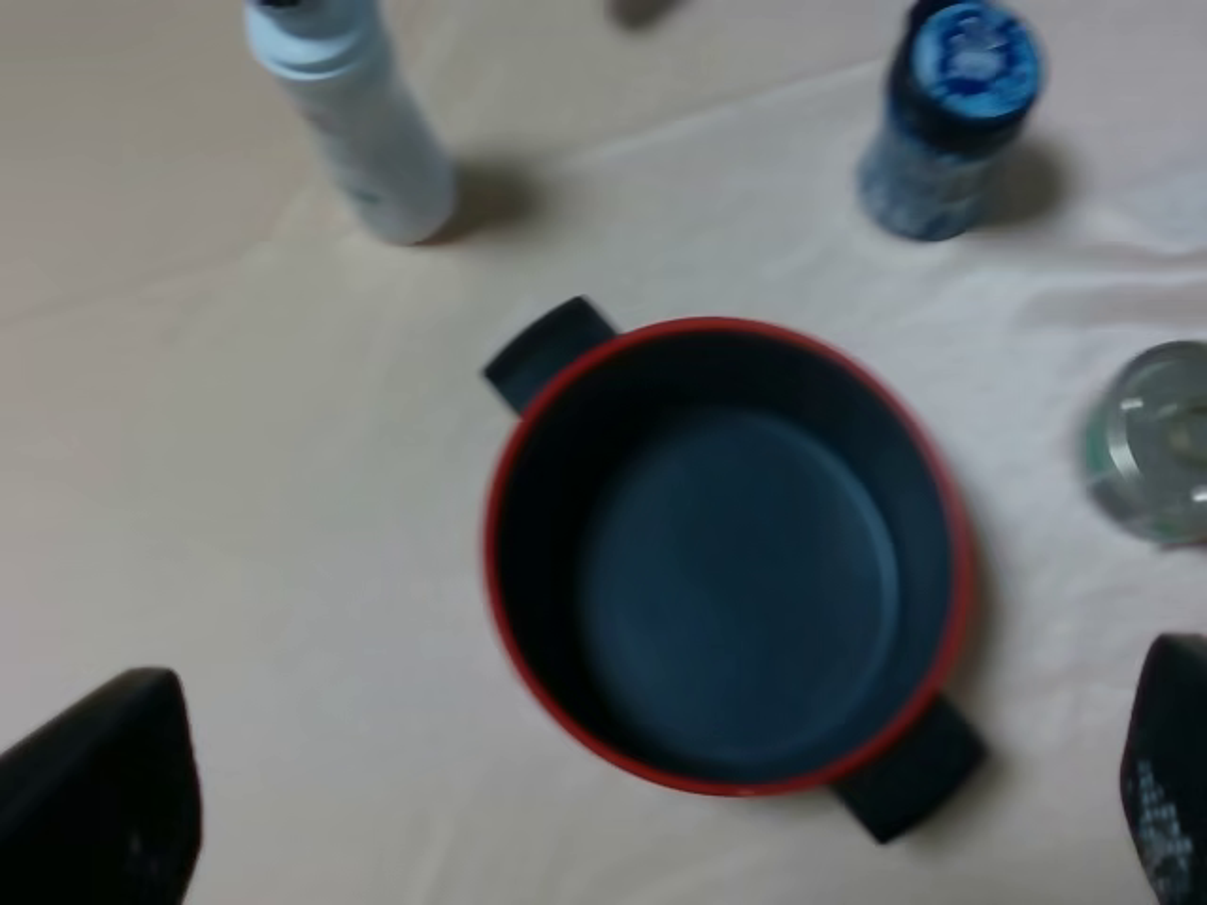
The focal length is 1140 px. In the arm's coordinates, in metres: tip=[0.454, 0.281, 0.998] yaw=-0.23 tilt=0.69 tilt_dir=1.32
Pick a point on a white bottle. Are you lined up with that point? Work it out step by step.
White bottle: at (325, 48)
Going straight down, the gripper lands at: (611, 770)
Error right in the picture ≈ -0.080 m
Error up in the picture ≈ 0.199 m
Picture right, in the arm's axes = (cos(yaw), sin(yaw)) = (cos(-0.23), sin(-0.23)) = (0.974, -0.228)
Picture up, in the arm's axes = (-sin(yaw), cos(yaw)) = (0.228, 0.974)
Move = error right * picture right + error up * picture up = -0.080 * (0.974, -0.228) + 0.199 * (0.228, 0.974) = (-0.033, 0.212) m
New position = tip + move = (0.454, 0.281) + (-0.033, 0.212) = (0.421, 0.493) m
Distance to move = sqrt((-0.033)^2 + 0.212^2) = 0.215 m
Lined up (within 0.02 m)? 0.215 >= 0.02, so no
